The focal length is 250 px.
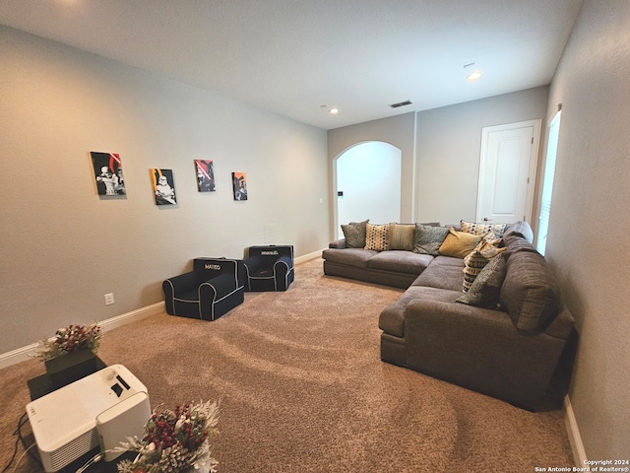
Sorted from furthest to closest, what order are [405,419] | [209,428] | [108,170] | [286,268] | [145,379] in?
[286,268] > [108,170] > [145,379] > [405,419] > [209,428]

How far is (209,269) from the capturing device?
3.41m

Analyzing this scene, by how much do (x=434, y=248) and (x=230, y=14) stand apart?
3646 mm

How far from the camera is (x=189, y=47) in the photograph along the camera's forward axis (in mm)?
2467

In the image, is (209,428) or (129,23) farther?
(129,23)

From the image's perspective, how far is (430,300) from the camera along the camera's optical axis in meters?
1.98

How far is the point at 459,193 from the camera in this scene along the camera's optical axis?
4.58 metres

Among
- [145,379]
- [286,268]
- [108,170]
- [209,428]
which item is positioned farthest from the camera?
[286,268]

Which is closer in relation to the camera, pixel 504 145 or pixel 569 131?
pixel 569 131

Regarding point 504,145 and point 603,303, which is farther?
point 504,145

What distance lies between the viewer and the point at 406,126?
190 inches

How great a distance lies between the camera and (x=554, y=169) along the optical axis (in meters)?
2.67

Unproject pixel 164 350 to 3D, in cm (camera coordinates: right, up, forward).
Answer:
(-140, -106, 238)

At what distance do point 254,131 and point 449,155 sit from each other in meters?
3.45

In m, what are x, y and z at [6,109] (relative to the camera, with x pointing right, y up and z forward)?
(-2.56, 1.05, 2.11)

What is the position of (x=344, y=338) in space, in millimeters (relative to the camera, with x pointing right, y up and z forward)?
(280, -984, 2457)

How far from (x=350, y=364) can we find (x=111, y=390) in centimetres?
158

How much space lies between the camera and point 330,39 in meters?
2.37

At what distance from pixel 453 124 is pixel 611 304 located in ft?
13.8

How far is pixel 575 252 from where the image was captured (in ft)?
5.45

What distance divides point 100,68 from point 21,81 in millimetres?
658

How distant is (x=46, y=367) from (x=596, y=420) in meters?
2.96

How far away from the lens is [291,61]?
275 centimetres
